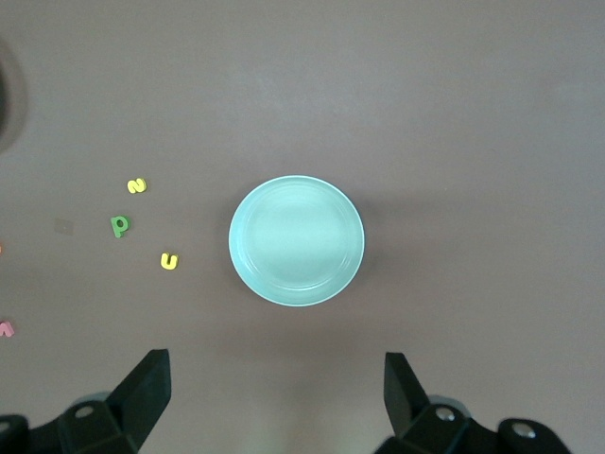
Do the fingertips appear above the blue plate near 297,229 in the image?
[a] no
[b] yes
a
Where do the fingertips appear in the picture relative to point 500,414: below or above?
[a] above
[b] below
a
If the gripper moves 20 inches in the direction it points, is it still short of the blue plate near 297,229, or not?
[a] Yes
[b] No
b
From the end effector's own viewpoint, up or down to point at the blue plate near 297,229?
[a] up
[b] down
a
